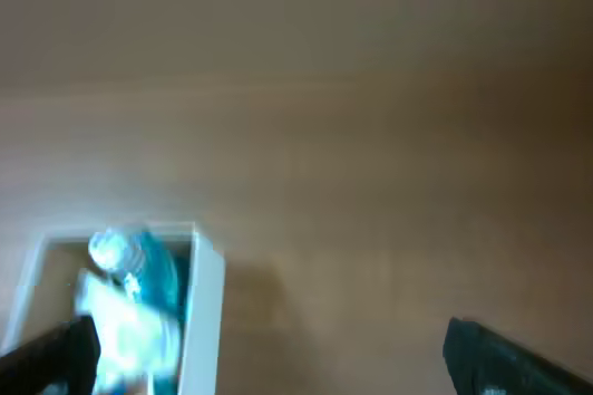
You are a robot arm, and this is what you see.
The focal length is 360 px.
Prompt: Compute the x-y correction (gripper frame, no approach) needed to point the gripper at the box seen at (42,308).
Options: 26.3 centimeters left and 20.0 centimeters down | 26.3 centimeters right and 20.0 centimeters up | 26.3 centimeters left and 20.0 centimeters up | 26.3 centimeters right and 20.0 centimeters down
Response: 26.3 centimeters left and 20.0 centimeters down

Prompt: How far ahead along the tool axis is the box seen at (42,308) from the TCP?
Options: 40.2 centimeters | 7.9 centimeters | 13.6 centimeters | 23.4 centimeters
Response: 23.4 centimeters

